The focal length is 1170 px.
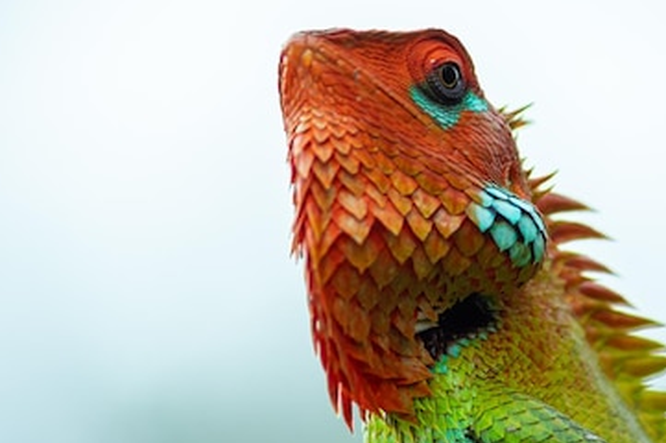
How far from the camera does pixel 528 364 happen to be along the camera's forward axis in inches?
128

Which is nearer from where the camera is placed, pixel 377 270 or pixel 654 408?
pixel 377 270

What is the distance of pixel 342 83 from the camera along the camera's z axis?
10.4ft

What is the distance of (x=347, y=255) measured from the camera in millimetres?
2984

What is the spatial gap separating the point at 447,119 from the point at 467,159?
137 mm

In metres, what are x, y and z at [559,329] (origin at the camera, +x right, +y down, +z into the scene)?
(0.67, 0.32, 3.44)

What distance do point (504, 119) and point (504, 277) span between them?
0.54 meters

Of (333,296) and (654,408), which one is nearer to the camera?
(333,296)

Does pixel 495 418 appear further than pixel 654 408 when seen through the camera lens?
No

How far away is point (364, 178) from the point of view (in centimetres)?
304

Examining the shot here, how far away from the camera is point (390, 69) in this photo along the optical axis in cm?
324

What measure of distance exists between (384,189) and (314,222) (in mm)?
200

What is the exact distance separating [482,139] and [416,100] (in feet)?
0.72

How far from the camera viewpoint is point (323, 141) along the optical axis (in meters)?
3.08

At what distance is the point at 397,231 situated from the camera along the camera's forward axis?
2.99 metres

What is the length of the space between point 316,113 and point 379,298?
521 millimetres

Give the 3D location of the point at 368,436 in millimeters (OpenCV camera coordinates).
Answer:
(98, 604, 3287)

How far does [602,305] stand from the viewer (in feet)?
12.1

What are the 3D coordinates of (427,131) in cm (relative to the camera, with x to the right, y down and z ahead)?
(26, -24, 319)

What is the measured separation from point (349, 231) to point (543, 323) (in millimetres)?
748

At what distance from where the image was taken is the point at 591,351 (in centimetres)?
358
